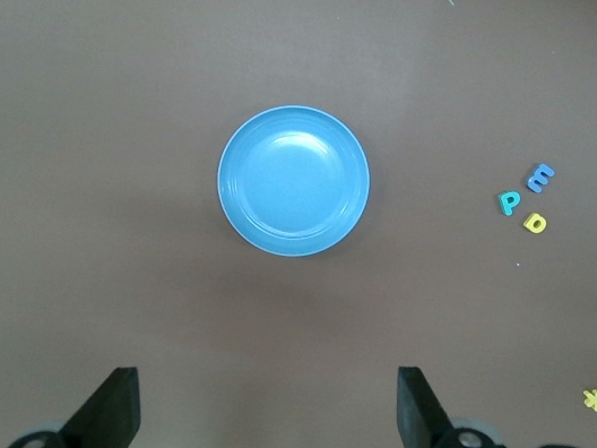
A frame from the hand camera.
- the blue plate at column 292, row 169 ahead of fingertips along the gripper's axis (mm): 430
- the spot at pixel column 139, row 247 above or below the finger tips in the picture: above
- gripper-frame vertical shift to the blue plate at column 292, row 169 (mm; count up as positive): 81
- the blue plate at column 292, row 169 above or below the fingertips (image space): above
